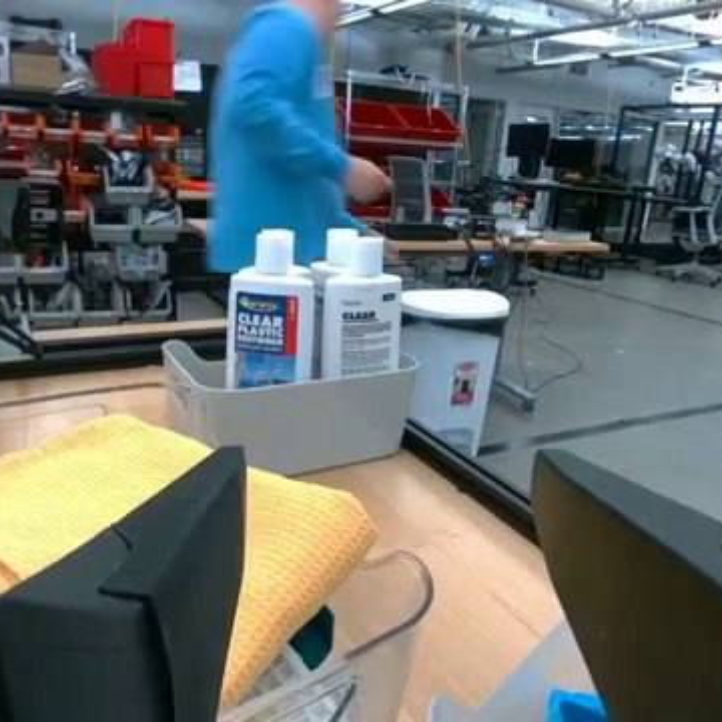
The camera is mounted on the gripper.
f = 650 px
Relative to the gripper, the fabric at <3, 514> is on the left.
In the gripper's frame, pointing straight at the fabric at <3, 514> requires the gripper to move down.
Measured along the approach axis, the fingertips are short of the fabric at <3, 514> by 15.2 centimeters.
